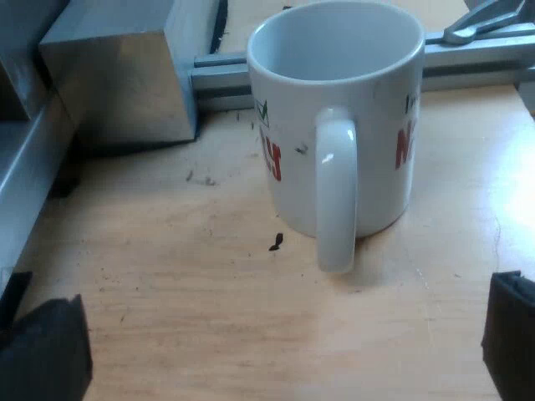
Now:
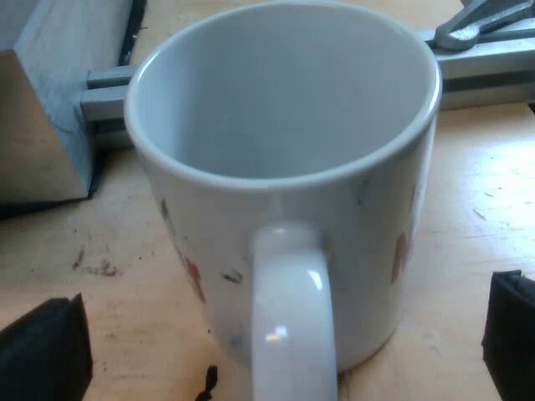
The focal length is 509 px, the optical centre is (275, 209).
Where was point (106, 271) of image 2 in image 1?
[208, 183]
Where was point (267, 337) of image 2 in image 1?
[323, 161]
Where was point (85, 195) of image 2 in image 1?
[192, 138]
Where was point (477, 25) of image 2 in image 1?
[475, 27]
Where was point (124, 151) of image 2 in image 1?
[217, 113]
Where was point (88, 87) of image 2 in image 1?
[194, 66]
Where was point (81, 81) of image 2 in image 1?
[191, 62]
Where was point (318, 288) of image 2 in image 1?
[349, 137]
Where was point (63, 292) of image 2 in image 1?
[180, 194]
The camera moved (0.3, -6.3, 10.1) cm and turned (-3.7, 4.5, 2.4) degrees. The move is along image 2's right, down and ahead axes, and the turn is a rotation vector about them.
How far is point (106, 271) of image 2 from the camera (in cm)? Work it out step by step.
In image 1: (208, 183)
Lens distortion: small
With the camera's turn undone = (208, 183) rotated by (3.7, -4.5, -2.4) degrees = (165, 153)
Parallax in y = 153 - 271 = -118 px
Pixels from centre = 153 - 209 = -56 px
Depth = (focal length × move down - pixels from centre × move ahead) / parallax = (509 × (-6.3) - (-56) × 10.1) / (-118) = (-3206.7 - (-565.6)) / (-118) = -2641.1 / (-118) = 22.4 cm
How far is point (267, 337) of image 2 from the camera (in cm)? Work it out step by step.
In image 1: (323, 161)
Lens distortion: small
With the camera's turn undone = (323, 161) rotated by (3.7, -4.5, -2.4) degrees = (280, 127)
Parallax in y = 127 - 337 = -210 px
Pixels from centre = 127 - 209 = -82 px
Depth = (focal length × move down - pixels from centre × move ahead) / parallax = (509 × (-6.3) - (-82) × 10.1) / (-210) = (-3206.7 - (-828.2)) / (-210) = -2378.5 / (-210) = 11.3 cm
